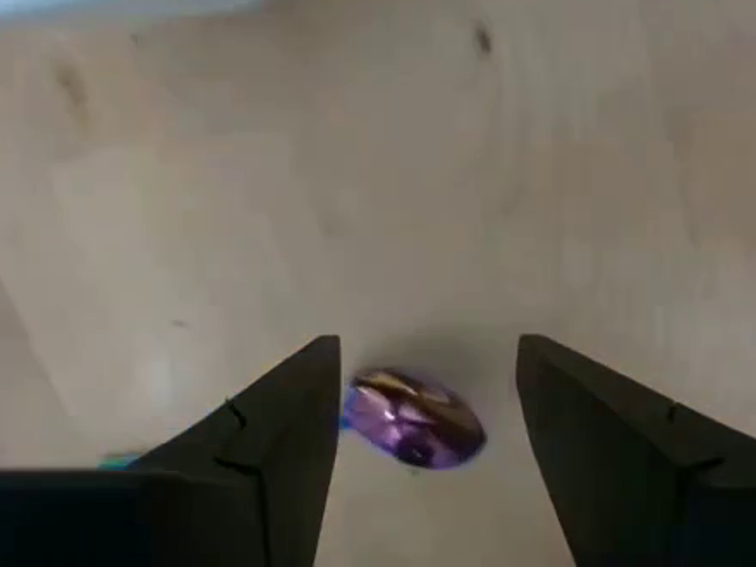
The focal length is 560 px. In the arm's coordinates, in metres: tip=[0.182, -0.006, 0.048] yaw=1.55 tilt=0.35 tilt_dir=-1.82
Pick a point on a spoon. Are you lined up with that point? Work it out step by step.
Spoon: pixel (413, 420)
Spot straight below the gripper: (472, 279)
Gap right in the image ≈ -0.012 m
Gap up in the image ≈ -0.040 m
Image right, in the arm's axes = (cos(yaw), sin(yaw)) = (cos(1.55), sin(1.55)) = (0.021, 1.000)
Image up, in the arm's axes = (-sin(yaw), cos(yaw)) = (-1.000, 0.021)
Move = gap right * image right + gap up * image up = -0.012 * (0.021, 1.000) + (-0.040) * (-1.000, 0.021) = (0.040, -0.013) m
New position = tip + move = (0.182, -0.006) + (0.040, -0.013) = (0.222, -0.019) m
Length of the move = sqrt(0.040^2 + (-0.013)^2) = 0.042 m
Lined up (within 0.02 m)? 0.042 >= 0.02, so no
